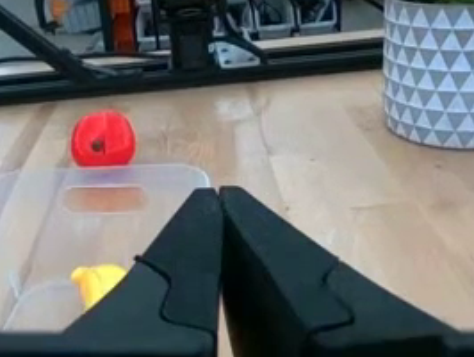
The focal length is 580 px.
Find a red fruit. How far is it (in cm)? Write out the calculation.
Location: (100, 138)
Endpoints: (72, 137), (134, 137)
Size in pixels = 134 - 72 = 62 px
True size: about 5.6 cm
Depth = focal length * true size / size in pixels = 580 * 5.6 / 62 = 52.4 cm
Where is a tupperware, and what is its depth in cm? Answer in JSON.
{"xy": [54, 225], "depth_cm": 45.9}
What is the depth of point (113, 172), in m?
0.518
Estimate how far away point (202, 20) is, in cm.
71.4
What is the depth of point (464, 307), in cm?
32.3
